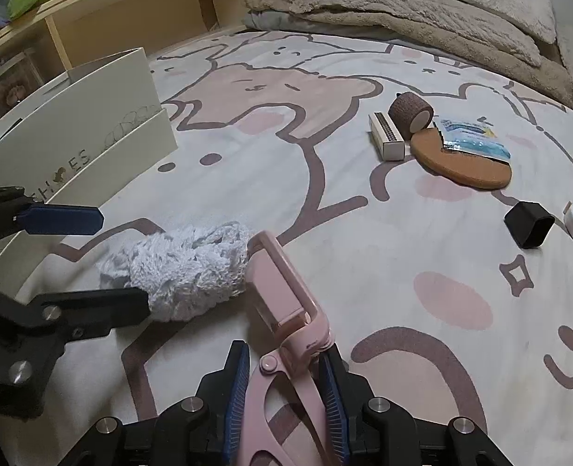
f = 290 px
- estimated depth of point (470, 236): 15.6 centimeters
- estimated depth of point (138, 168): 25.2 centimeters
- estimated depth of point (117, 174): 23.2 centimeters
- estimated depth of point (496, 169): 19.2 centimeters
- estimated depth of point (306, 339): 8.9 centimeters
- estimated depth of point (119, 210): 21.6 centimeters
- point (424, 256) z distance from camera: 15.0 centimeters
